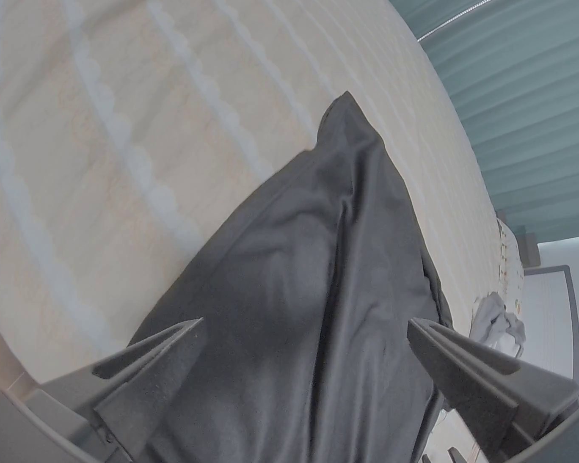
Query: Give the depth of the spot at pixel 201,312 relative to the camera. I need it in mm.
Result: 120 mm
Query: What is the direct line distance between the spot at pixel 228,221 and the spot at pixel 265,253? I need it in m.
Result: 0.03 m
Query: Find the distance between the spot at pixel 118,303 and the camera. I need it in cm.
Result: 10 cm
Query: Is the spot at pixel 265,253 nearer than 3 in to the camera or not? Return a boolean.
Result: false
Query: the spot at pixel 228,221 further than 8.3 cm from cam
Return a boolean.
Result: true
